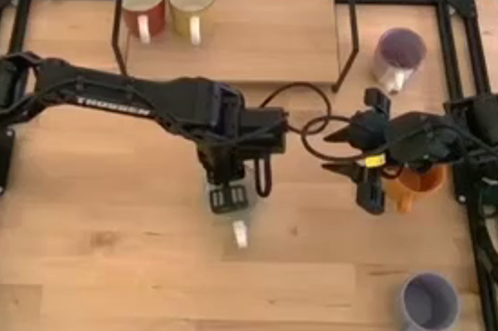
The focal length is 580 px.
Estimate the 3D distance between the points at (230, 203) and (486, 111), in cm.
36.8
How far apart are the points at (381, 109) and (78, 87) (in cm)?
43.7
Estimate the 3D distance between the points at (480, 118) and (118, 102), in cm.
45.3
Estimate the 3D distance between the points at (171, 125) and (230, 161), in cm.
17.1
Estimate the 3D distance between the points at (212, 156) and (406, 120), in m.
0.272
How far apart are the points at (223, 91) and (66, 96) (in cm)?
20.5
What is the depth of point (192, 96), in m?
0.724
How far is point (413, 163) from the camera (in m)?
0.794
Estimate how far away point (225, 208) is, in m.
0.844
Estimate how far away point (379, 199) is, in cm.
79.7
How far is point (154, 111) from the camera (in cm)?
71.0
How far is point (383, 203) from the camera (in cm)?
80.4
